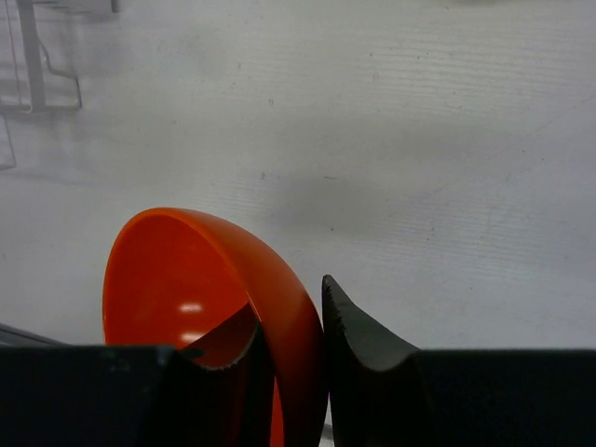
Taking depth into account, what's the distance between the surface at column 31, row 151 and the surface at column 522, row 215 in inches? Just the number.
19.9
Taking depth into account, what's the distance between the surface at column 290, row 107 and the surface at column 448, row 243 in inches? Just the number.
6.9
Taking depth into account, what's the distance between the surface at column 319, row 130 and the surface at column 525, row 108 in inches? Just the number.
6.1
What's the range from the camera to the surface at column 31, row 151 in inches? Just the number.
16.3
